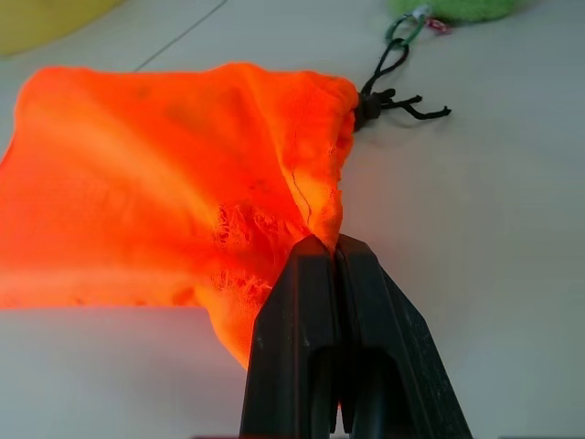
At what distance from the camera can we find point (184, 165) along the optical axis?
0.452ft

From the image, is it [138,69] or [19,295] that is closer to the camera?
[19,295]

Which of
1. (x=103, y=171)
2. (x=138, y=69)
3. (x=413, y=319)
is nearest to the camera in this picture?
(x=413, y=319)

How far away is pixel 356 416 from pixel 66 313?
0.408ft

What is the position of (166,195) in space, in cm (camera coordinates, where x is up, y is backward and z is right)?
(1.0, -13.9, -4.8)

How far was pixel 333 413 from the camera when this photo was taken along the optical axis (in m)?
0.066

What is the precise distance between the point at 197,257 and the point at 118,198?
0.190 ft

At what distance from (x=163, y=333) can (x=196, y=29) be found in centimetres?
24.1

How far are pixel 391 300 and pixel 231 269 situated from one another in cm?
5.6

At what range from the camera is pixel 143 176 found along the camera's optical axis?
147mm

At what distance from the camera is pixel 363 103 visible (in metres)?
0.165

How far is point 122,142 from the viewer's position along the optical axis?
0.153 meters

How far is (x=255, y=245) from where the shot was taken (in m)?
0.113

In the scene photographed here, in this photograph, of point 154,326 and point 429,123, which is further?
point 429,123

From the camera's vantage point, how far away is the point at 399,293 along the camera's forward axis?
69 mm

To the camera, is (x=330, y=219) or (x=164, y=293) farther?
(x=164, y=293)

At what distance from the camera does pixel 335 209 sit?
0.091m

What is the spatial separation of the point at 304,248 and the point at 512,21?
0.198 metres

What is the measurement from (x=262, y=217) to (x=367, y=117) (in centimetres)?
8.2

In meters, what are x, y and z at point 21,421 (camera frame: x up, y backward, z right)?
(-0.066, -0.118, -0.090)

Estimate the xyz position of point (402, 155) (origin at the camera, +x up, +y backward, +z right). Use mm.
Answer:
(27, -152, 46)

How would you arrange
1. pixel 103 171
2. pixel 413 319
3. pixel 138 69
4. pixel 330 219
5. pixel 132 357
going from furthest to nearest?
1. pixel 138 69
2. pixel 103 171
3. pixel 132 357
4. pixel 330 219
5. pixel 413 319

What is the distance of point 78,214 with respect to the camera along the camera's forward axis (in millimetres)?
154
